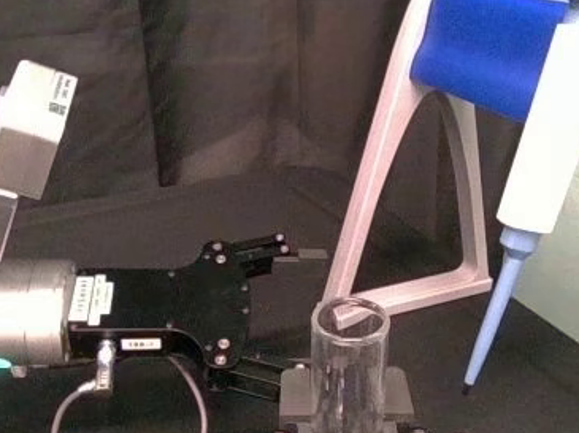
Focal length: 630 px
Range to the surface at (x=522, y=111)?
35.8 cm

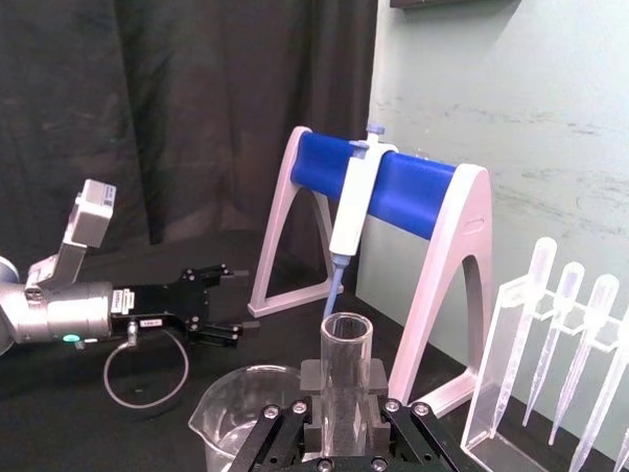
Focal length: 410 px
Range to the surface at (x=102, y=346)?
53.7 cm

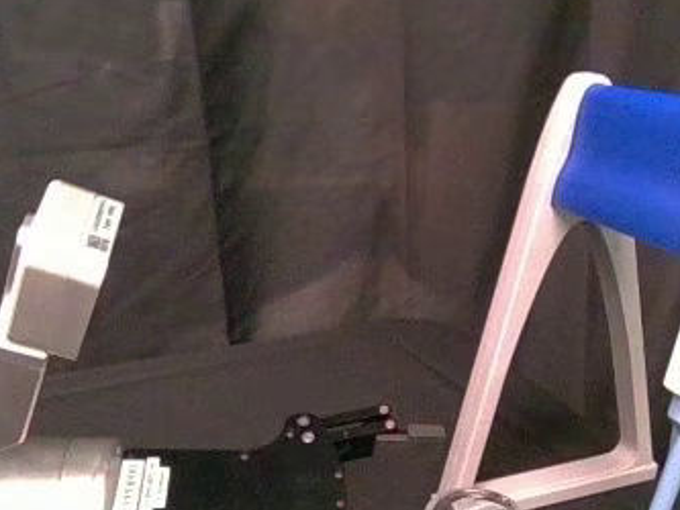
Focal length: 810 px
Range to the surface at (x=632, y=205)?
39.6 cm

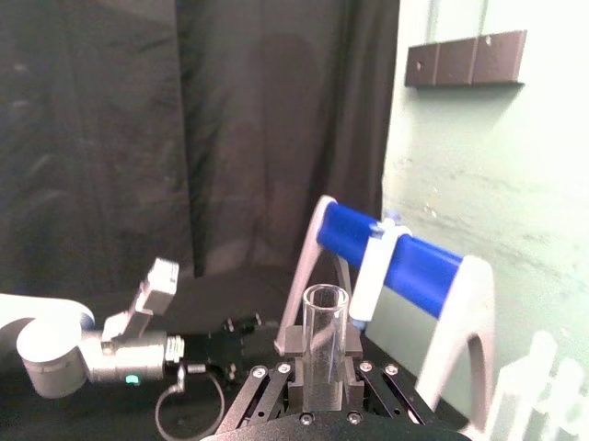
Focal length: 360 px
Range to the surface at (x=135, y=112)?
71.5 cm

